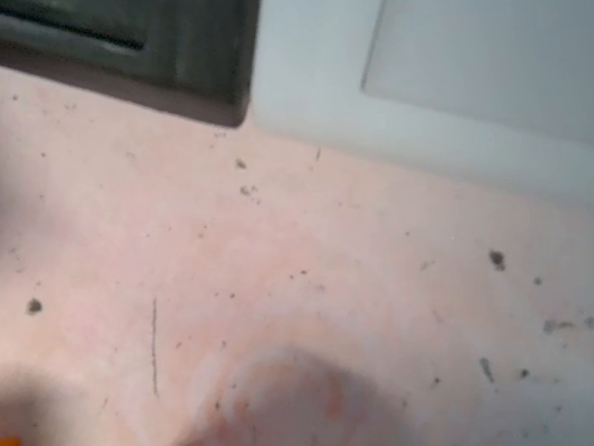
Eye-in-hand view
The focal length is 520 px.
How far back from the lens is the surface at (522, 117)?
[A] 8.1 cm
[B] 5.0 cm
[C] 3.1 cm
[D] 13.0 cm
[A]
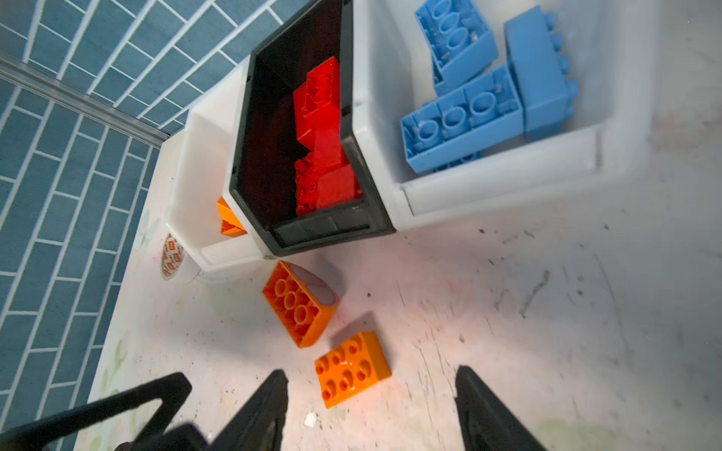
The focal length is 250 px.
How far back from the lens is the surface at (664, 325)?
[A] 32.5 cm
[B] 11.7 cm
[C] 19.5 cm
[B]
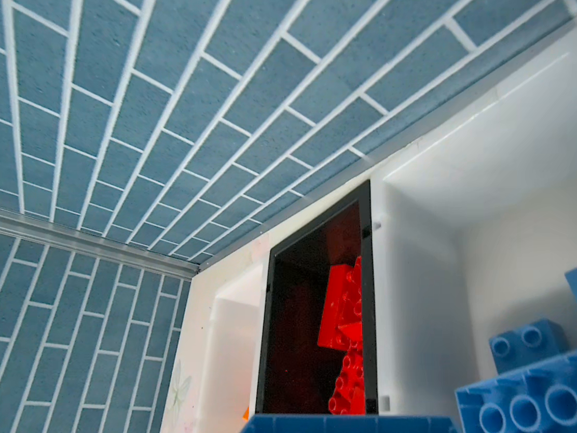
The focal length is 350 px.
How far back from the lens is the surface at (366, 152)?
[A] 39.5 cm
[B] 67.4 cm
[A]
